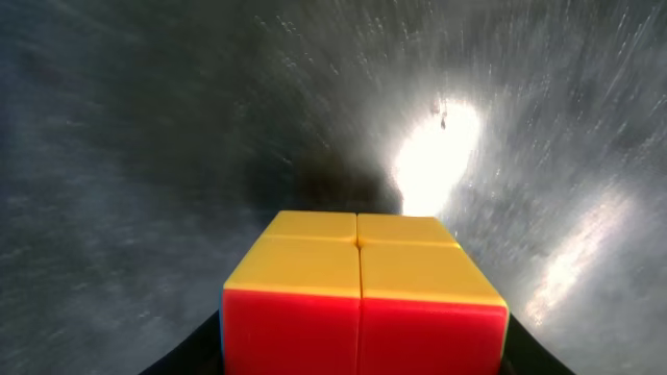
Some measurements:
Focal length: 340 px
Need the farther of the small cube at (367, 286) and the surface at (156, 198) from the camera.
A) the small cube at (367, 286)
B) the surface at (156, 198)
B
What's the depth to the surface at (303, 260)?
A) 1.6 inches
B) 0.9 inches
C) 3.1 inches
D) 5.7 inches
C
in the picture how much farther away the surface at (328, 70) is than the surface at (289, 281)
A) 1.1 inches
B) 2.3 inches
B
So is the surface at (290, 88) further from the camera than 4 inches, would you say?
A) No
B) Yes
B
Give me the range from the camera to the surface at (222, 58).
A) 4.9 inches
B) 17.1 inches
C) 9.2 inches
A
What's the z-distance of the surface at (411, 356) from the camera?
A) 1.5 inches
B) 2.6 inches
B
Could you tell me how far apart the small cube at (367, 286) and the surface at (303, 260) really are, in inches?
0.7 inches
